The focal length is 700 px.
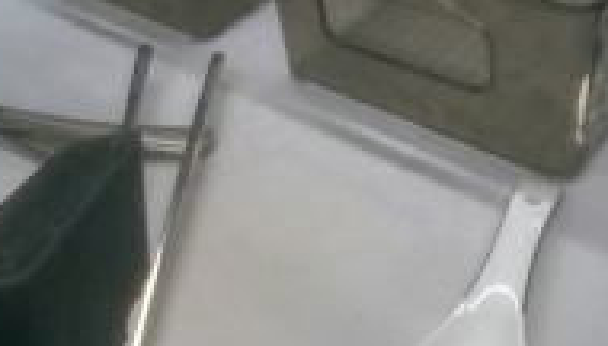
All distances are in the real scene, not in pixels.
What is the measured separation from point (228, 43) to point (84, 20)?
0.339 ft

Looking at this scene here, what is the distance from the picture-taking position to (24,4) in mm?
450

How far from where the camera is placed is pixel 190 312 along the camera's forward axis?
247 millimetres

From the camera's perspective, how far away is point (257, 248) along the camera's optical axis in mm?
264

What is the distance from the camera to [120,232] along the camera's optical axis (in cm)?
8.8

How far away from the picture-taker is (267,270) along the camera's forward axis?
0.256 metres

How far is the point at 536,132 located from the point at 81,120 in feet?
0.705

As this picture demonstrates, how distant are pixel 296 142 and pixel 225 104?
5.0 centimetres

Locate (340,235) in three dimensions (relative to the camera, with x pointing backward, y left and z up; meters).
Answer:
(-0.263, -0.014, -0.023)

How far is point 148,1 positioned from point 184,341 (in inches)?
8.89

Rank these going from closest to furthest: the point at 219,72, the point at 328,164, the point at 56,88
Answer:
the point at 328,164, the point at 219,72, the point at 56,88

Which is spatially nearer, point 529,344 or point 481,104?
point 529,344

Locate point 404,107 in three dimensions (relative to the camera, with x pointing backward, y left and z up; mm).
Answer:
(-299, -44, 29)

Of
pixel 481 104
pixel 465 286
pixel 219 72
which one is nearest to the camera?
pixel 465 286

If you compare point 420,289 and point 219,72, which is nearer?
point 420,289

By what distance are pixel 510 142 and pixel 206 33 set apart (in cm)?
18.8

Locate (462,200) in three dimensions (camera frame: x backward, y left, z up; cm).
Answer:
(-26.8, -6.1, -1.0)

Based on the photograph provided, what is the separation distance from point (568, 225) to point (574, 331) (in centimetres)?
4.5

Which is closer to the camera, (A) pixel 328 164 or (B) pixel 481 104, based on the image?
(B) pixel 481 104

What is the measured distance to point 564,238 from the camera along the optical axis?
24.7cm

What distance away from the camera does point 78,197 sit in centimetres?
7.9

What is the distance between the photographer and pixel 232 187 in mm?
292

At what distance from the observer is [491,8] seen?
0.234 metres
